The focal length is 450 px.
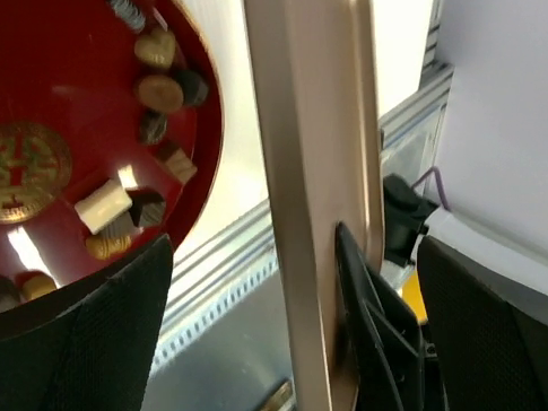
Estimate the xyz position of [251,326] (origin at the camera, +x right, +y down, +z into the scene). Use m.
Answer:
(-0.031, 0.170, 0.633)

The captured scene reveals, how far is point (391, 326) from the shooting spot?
0.224 meters

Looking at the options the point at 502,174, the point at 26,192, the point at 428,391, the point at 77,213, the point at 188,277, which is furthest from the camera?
the point at 502,174

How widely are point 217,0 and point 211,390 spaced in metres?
0.515

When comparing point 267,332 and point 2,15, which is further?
point 267,332

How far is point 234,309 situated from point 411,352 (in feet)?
1.243

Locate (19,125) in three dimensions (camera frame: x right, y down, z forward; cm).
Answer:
(-15.5, -4.9, 27.7)

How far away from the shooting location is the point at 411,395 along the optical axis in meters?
0.207

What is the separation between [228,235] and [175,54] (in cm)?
22.1

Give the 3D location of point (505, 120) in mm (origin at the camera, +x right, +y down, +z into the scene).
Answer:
(385, -142, 705)

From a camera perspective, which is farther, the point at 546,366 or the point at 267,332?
the point at 267,332

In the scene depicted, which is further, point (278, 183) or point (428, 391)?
point (428, 391)

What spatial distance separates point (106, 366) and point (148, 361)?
1.12 inches

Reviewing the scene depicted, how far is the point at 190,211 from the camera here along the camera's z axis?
403 mm

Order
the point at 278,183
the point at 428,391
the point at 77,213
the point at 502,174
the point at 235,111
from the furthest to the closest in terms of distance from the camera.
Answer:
the point at 502,174, the point at 235,111, the point at 77,213, the point at 428,391, the point at 278,183

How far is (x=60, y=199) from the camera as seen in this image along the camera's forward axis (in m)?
0.321

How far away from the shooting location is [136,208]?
36.4cm

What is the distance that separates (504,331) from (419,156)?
0.736 m

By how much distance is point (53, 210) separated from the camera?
32.2cm

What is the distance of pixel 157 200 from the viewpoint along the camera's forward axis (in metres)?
0.374

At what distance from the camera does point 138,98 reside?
0.313m

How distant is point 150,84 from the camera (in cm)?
30.9

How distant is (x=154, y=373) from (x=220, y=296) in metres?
0.110
